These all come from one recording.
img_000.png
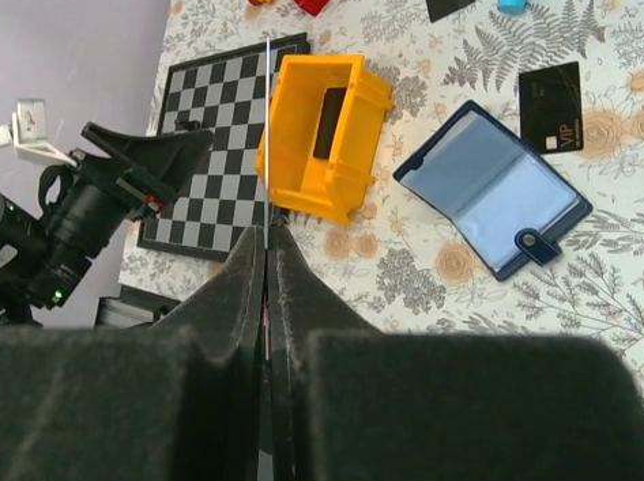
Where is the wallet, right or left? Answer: right
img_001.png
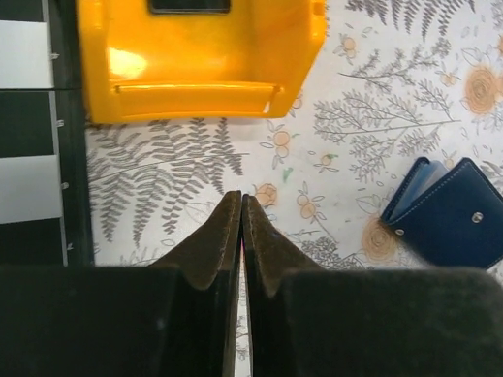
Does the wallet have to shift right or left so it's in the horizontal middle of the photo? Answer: left
